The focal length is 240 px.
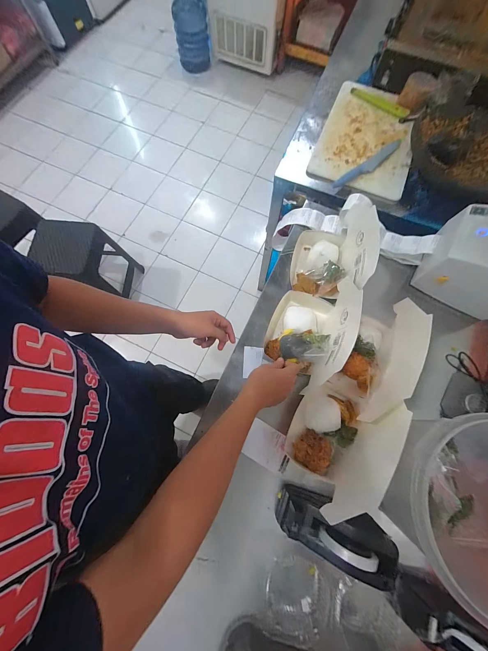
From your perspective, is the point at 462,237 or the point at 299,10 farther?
the point at 299,10

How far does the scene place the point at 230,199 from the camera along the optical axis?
1.84 meters

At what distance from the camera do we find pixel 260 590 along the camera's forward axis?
0.47 metres

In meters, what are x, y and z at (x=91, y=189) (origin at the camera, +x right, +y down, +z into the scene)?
(-1.099, -0.978, 1.729)

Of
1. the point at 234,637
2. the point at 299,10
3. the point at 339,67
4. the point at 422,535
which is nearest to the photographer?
the point at 422,535

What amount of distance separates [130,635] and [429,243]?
2.805 ft

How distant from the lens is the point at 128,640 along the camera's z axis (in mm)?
227

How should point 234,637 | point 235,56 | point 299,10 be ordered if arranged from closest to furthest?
point 234,637 < point 299,10 < point 235,56

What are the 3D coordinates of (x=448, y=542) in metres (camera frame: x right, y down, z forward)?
(0.374, 0.397, 0.439)

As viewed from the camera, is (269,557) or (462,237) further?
(462,237)

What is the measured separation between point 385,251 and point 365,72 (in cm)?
71.0

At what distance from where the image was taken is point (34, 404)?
0.638 ft

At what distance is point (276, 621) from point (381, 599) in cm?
20.2

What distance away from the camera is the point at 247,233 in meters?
1.79

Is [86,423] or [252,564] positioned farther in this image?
[252,564]

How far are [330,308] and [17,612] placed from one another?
2.003ft

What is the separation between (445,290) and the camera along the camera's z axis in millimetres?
601

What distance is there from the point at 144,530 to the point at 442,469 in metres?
0.56

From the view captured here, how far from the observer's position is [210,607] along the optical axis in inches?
17.80

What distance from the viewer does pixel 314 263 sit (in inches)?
24.98

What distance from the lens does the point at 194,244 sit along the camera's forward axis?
163.1 cm

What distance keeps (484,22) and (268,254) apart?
0.89m

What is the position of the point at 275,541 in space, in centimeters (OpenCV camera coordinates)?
(6.4, 44.3, 49.2)
